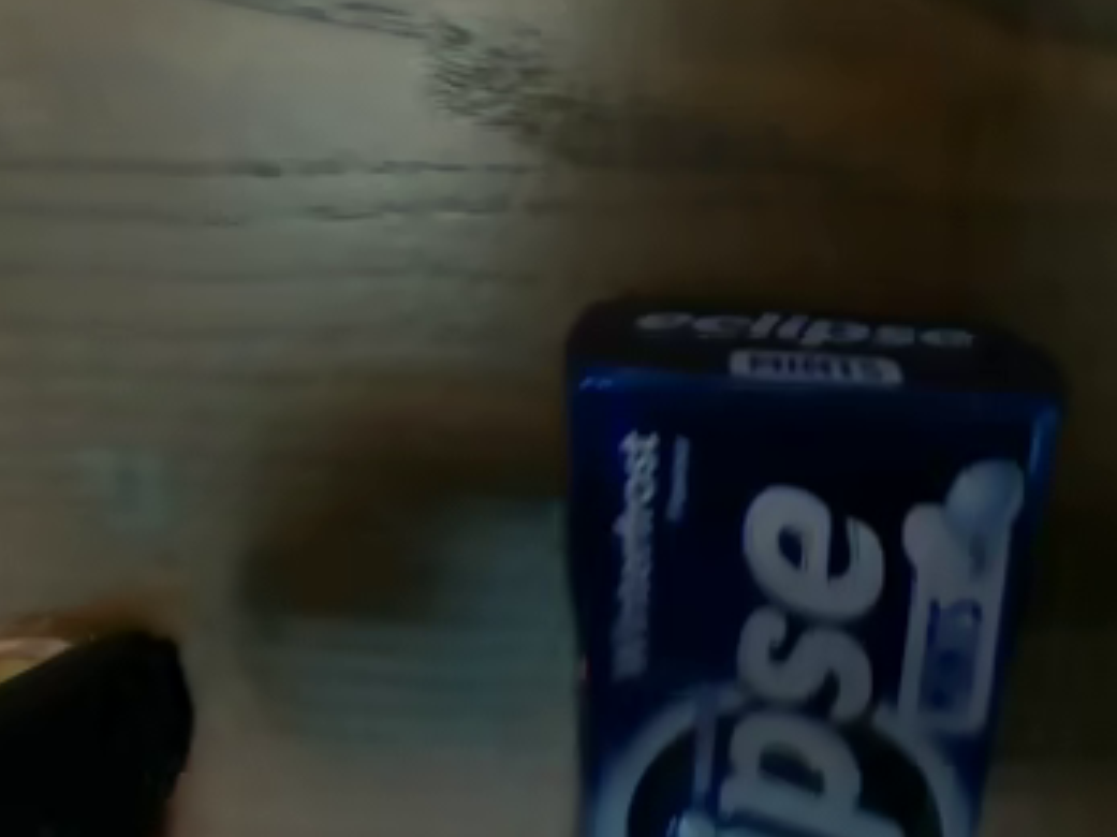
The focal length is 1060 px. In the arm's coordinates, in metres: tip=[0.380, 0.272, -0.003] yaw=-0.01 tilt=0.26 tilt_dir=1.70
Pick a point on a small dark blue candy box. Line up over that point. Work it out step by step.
Small dark blue candy box: at (803, 587)
Spot straight below the gripper: (705, 630)
Offset right in the image ≈ 0.008 m
Offset up in the image ≈ 0.013 m
Image right, in the arm's axes = (cos(yaw), sin(yaw)) = (cos(-0.01), sin(-0.01)) = (1.000, -0.010)
Image up, in the arm's axes = (-sin(yaw), cos(yaw)) = (0.010, 1.000)
Move = offset right × image right + offset up × image up = 0.008 × (1.000, -0.010) + 0.013 × (0.010, 1.000) = (0.008, 0.013) m
Target = tip + move = (0.380, 0.272) + (0.008, 0.013) = (0.388, 0.285) m
Distance to move = √(0.008² + 0.013²) = 0.015 m
Lined up already (within 0.02 m)? 0.015 < 0.02, so yes
